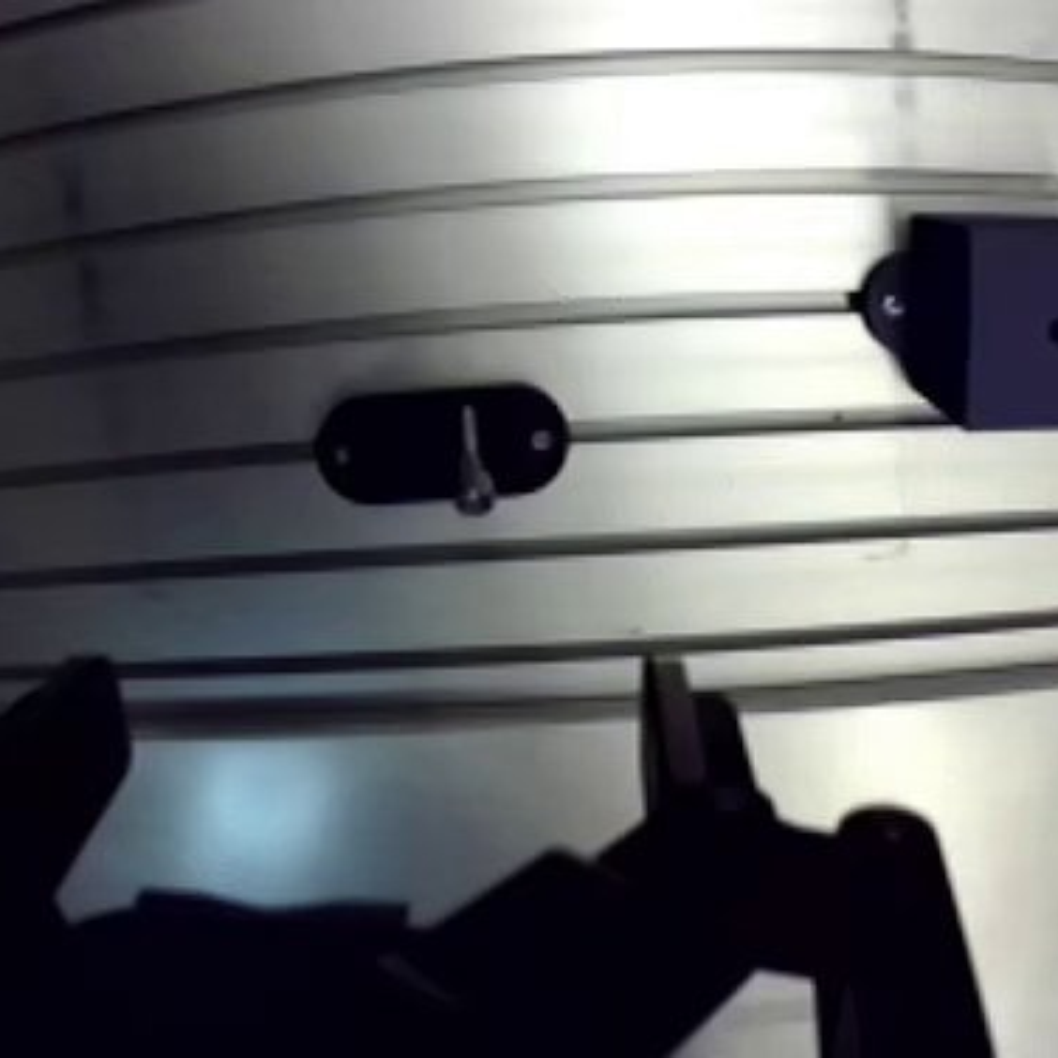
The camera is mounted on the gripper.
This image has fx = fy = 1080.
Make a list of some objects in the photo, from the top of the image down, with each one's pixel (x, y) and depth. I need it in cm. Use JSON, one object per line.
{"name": "black oval plate", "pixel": [392, 445], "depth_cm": 43.1}
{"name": "metal peg", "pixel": [476, 488], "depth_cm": 40.0}

